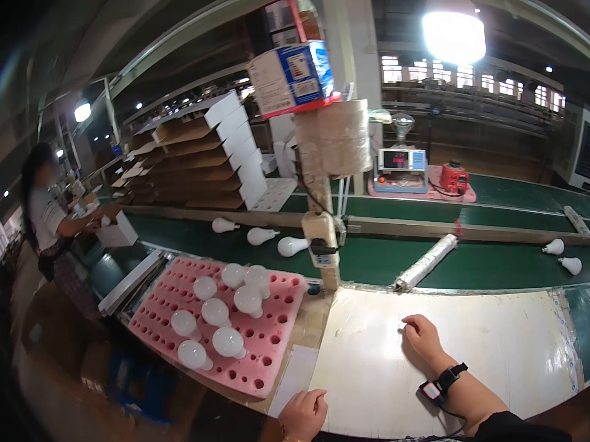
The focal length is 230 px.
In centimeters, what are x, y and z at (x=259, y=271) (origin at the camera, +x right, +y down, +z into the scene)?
(-9.2, 12.8, 56.6)

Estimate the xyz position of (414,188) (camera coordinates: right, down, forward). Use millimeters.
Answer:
(528, -147, 902)

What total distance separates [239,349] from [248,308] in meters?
0.11

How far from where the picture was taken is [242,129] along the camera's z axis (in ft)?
2.91

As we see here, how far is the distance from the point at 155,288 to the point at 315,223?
0.66 meters

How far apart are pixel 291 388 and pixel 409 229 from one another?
615 millimetres

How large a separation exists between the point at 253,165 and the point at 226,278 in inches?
22.17

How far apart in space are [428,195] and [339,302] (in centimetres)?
66.0

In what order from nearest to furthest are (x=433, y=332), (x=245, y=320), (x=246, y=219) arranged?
(x=433, y=332) < (x=245, y=320) < (x=246, y=219)

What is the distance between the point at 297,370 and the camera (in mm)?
436

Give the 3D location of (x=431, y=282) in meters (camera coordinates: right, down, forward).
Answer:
(0.401, 0.188, 0.568)

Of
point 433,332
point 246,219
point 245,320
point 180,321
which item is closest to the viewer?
point 433,332

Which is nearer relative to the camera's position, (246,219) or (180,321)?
(180,321)

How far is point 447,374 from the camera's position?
11.43 inches

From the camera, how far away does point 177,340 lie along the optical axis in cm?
50.2

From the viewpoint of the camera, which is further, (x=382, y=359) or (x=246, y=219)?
(x=246, y=219)

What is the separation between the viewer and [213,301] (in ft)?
1.64

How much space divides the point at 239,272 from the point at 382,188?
69.4 centimetres

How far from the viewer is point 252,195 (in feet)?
3.30

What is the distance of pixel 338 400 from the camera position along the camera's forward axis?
36.1 cm

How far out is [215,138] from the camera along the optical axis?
0.78 m

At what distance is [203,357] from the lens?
1.320 ft
